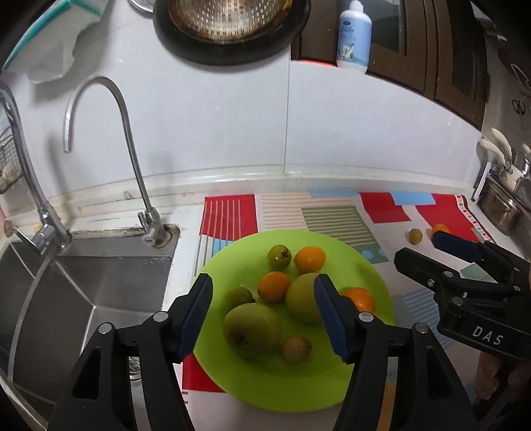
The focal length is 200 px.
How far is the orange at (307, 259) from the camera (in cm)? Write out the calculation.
Physical span: about 3.7 cm
Opposite edges: (294, 261), (325, 257)
Span in the image = sqrt((325 - 294)^2 + (261 - 257)^2) = 31 px
Distance from the camera = focal length * physical span / span in the image = 200 * 3.7 / 31 = 23.9 cm
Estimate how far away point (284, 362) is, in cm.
15.7
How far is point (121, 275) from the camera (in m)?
0.258
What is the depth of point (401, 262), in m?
0.120
